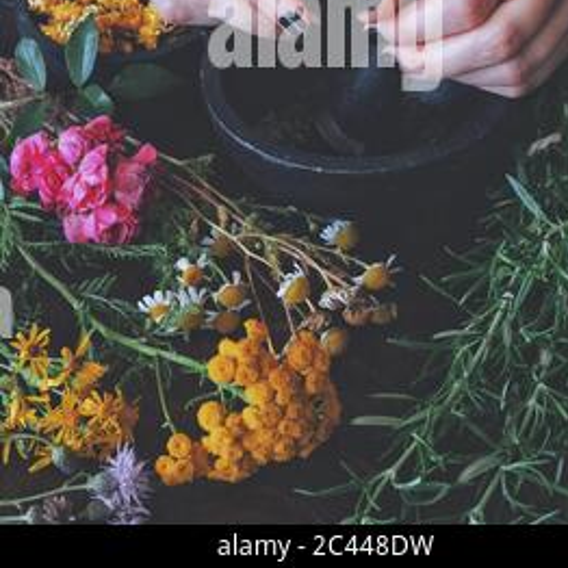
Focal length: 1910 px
What would a ruler say the dried flower bunch seen at 256,410 is, lengthwise in centimeters?
The estimate for the length of the dried flower bunch seen at 256,410 is 9.6 cm.

depth of the mortar
Give it in centimeters.
Looking through the camera, the mortar is about 93.5 cm away.

